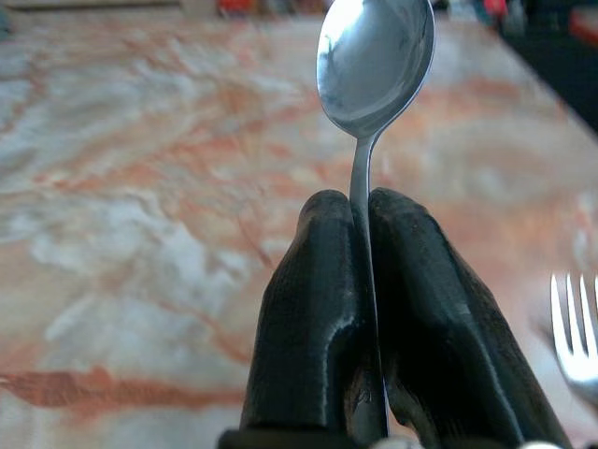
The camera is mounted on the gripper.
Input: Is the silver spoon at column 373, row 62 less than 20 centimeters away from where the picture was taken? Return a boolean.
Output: True
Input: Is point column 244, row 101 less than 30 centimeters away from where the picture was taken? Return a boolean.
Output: False
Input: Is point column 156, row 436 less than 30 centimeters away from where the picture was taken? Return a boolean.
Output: True
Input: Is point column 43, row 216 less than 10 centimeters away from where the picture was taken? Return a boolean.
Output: False
